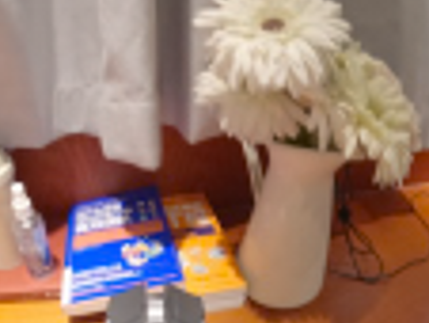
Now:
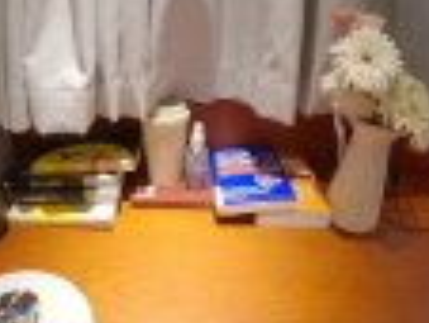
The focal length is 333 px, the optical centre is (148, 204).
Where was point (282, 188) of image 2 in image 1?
[163, 261]
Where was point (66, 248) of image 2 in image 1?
out of view
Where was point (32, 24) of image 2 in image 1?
out of view
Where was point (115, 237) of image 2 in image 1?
out of view
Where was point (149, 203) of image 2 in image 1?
out of view
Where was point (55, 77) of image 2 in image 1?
out of view
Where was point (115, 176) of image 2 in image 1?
out of view
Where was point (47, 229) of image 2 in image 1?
out of view
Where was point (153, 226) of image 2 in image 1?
out of view
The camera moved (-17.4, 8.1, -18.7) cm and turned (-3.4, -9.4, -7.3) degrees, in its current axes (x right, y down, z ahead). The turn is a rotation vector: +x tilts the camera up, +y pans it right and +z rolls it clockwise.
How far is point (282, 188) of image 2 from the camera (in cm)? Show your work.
Same point in image 1: (163, 261)
Lens distortion: too large to triangulate
Depth ≈ 58.2 cm
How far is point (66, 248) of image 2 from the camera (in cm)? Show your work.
Same point in image 1: out of view, so can't triangulate
Depth ≈ 56.7 cm
